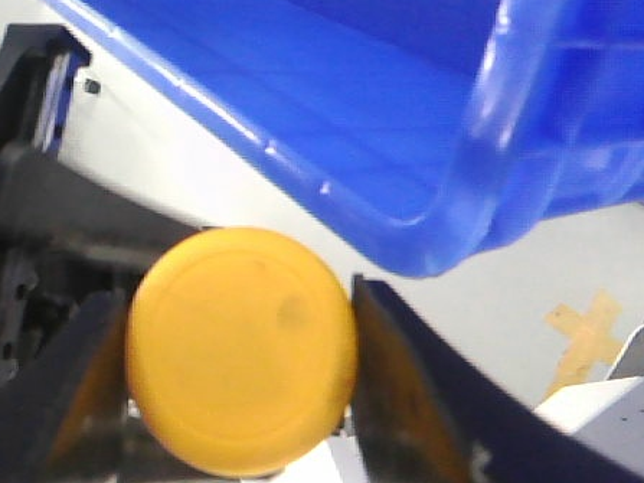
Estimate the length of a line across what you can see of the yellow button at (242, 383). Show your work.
Actual size ≈ 3.8 cm
Edges: (242, 228), (242, 476)
Size in the image = 476 − 228 = 248 px
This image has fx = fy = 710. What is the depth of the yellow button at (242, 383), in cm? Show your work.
Depth = focal length × actual size ÷ size in the image = 710 × 3.8 ÷ 248 = 10.9 cm
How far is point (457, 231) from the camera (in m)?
0.167
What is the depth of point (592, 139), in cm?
18.5
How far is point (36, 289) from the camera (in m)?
0.195
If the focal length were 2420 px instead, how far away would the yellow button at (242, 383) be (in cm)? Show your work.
Depth = focal length × actual size ÷ size in the image = 2420 × 3.8 ÷ 248 = 37.1 cm
